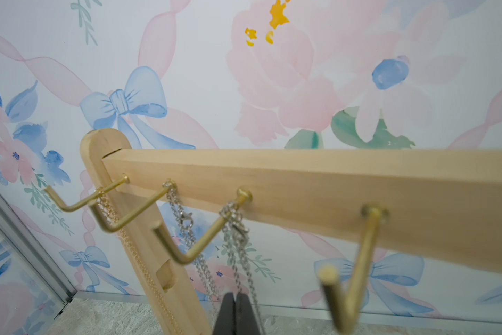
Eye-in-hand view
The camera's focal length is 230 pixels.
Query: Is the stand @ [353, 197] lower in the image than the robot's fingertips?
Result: No.
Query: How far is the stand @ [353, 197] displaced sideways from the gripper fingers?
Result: My estimate is 3.0 centimetres to the right.
